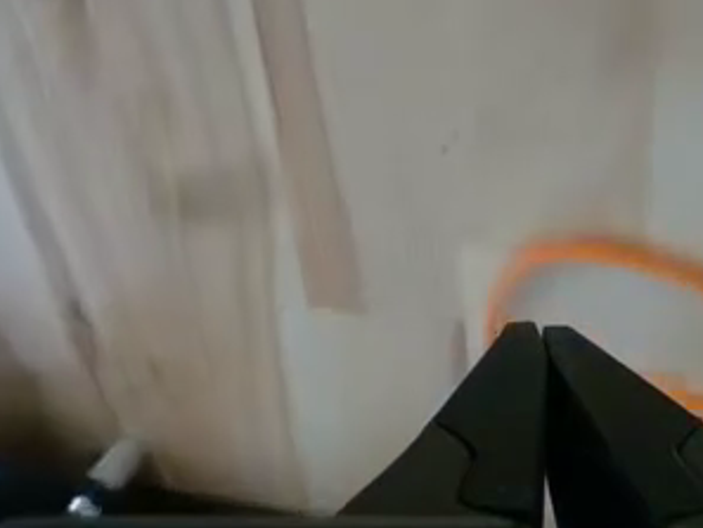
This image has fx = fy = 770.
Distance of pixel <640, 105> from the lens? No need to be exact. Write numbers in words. fifteen centimetres
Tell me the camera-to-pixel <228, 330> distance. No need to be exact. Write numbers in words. twenty-three centimetres
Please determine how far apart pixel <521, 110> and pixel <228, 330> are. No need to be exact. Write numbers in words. eleven centimetres
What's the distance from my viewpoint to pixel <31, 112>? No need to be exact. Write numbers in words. twenty-one centimetres
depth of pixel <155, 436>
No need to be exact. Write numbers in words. twenty-seven centimetres
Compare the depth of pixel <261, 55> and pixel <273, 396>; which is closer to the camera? pixel <261, 55>
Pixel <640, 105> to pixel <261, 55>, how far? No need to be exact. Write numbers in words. nine centimetres
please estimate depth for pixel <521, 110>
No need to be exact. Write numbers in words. sixteen centimetres
